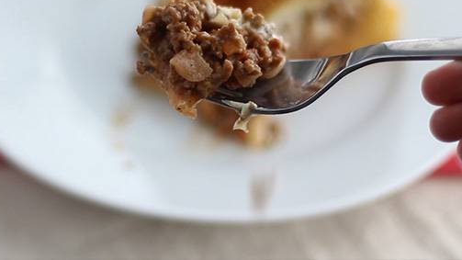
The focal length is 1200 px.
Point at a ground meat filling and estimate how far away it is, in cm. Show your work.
Location: (205, 48)
Edges: (142, 42), (284, 53)
Size in the image = sqrt((284 - 142)**2 + (53 - 42)**2) = 142 px
True size ~ 4.8 cm
Depth = focal length * true size / size in the image = 1200 * 4.8 / 142 = 40.6 cm
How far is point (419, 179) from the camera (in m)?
0.543
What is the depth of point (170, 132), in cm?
58.5
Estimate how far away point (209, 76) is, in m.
0.401
